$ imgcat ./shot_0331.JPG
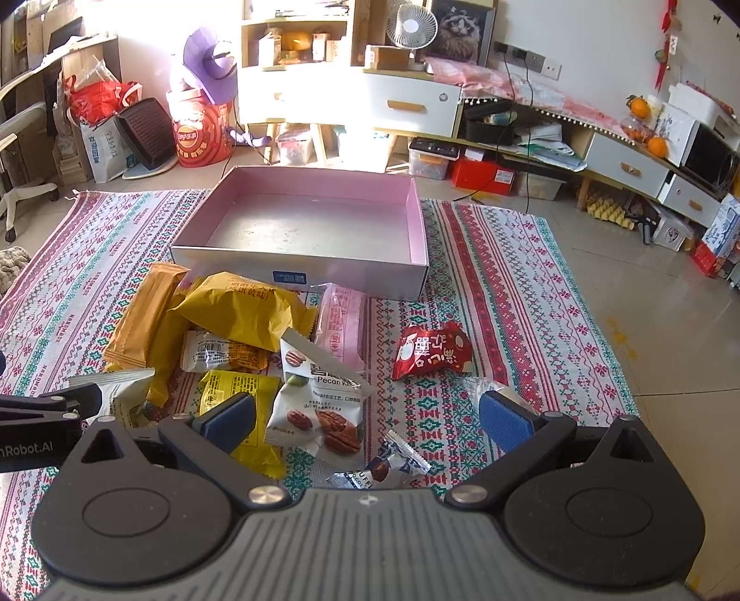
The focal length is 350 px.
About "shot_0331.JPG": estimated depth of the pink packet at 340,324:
27.0 centimeters
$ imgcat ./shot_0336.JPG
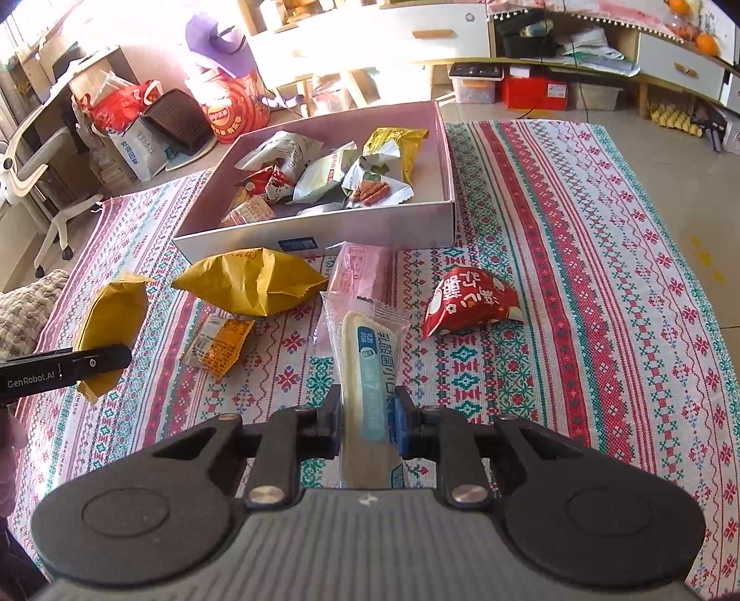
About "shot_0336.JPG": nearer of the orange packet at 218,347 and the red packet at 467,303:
the red packet
